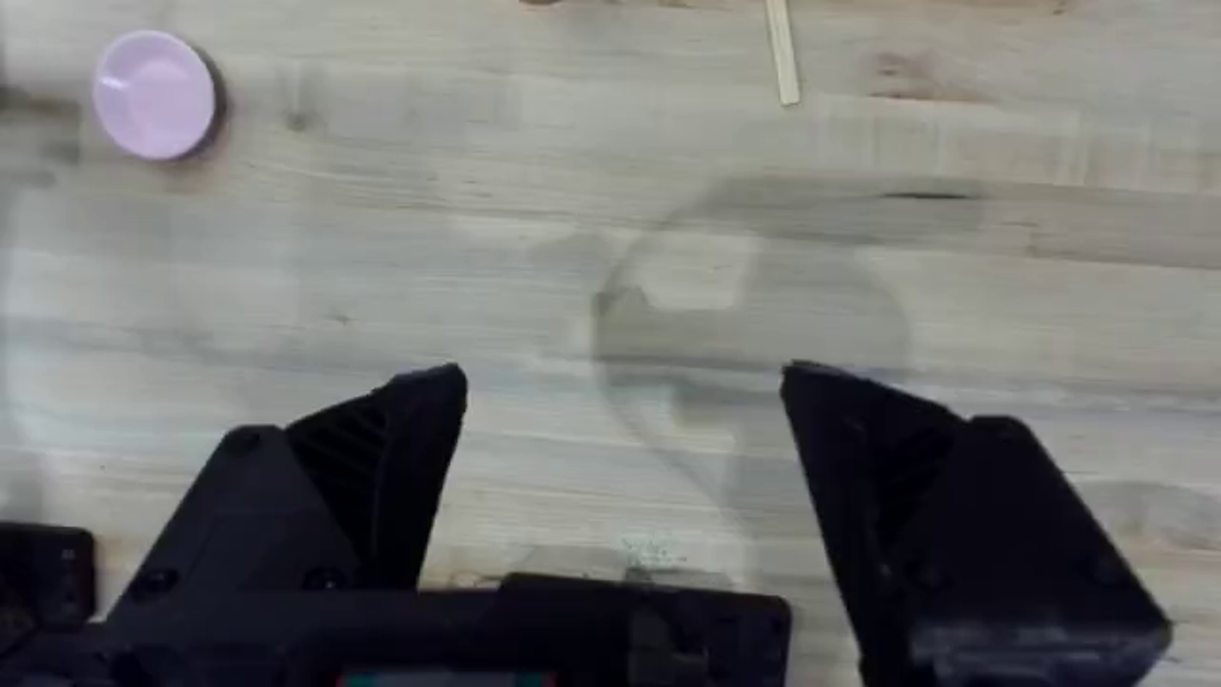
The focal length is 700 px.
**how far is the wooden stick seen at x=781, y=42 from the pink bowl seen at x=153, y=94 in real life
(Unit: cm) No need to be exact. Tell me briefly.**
Estimated: 40 centimetres.

